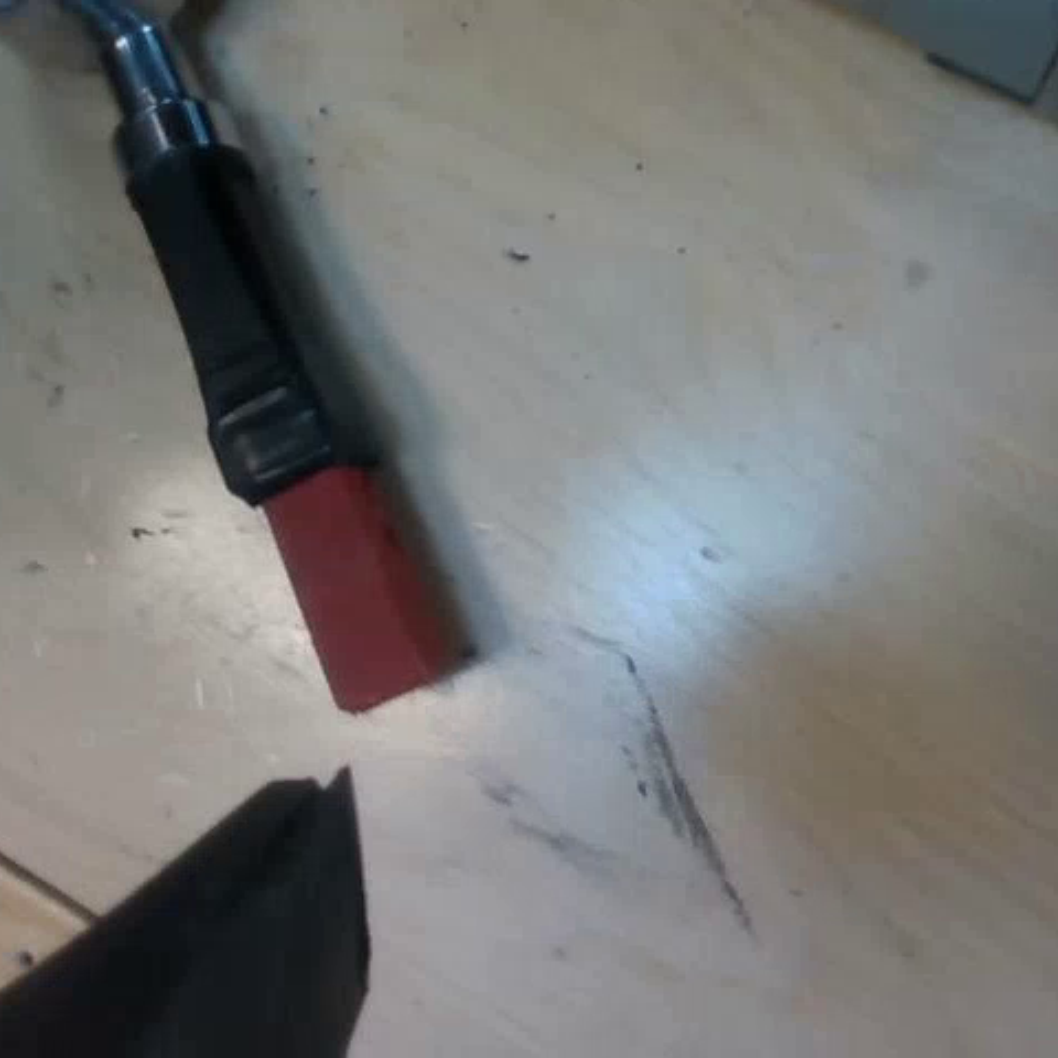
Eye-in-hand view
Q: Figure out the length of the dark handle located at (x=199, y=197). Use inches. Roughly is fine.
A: 3 in
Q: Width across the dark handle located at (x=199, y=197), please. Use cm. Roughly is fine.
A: 2 cm
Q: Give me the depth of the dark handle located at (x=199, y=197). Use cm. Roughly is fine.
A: 27 cm
